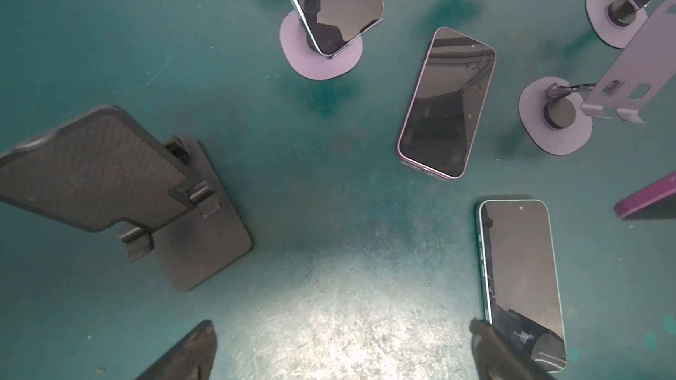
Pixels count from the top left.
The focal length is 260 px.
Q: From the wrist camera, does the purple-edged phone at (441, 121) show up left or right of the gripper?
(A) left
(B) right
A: B
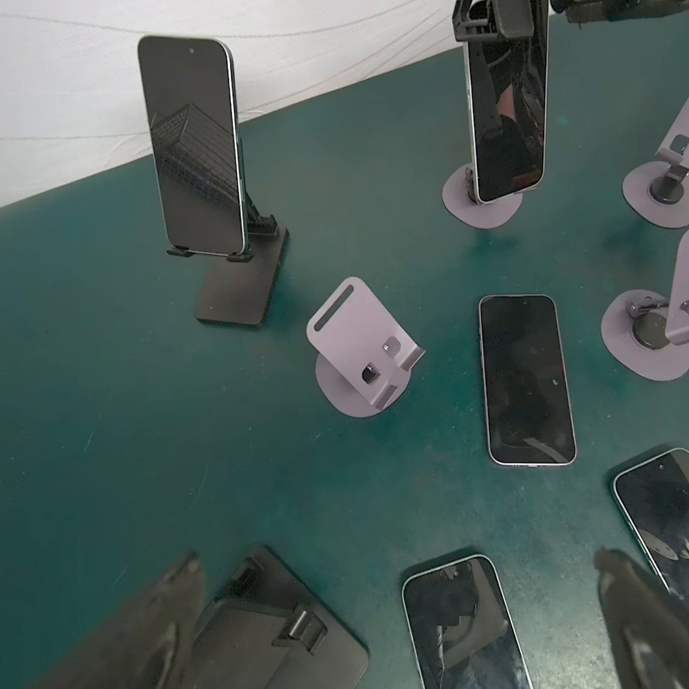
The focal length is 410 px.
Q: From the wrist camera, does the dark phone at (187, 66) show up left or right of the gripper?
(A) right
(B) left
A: B
